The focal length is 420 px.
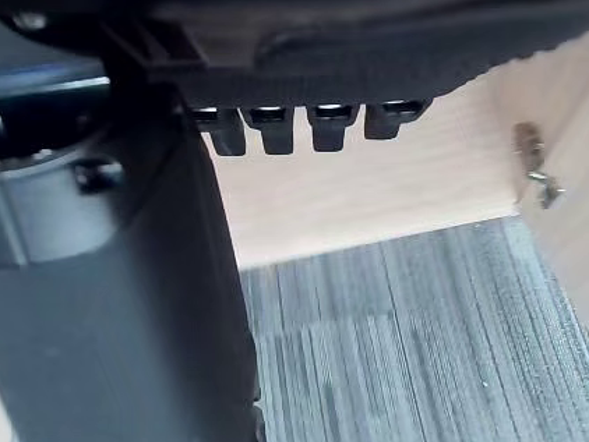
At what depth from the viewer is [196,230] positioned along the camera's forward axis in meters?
0.062

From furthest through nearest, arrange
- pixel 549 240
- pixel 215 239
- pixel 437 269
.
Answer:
1. pixel 437 269
2. pixel 549 240
3. pixel 215 239

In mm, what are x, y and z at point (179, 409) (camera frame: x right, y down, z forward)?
(-17, 28, 62)

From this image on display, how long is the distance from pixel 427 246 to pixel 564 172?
0.321m

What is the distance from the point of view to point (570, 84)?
0.296 m

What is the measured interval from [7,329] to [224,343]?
3.0cm

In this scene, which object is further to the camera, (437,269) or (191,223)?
(437,269)

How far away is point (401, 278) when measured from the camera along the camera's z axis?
0.655 m

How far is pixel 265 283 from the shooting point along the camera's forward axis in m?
0.704

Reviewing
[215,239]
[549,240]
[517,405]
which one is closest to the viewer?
[215,239]

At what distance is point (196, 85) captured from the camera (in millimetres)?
64

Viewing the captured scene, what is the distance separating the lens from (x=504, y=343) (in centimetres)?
59.3

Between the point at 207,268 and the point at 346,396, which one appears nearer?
the point at 207,268

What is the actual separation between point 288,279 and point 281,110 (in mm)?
606

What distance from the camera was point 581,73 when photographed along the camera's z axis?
0.279 m

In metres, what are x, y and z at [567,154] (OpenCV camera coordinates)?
(0.215, -0.053, 0.338)

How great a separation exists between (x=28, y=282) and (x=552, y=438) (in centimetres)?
66.7

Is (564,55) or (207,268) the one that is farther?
(564,55)

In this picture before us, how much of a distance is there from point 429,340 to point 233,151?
0.566 metres

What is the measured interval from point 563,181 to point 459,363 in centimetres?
33.1

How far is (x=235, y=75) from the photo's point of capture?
6.2 cm

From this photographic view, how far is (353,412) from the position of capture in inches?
23.98

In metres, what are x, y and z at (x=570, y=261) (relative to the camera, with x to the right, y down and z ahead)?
(0.266, 0.039, 0.414)
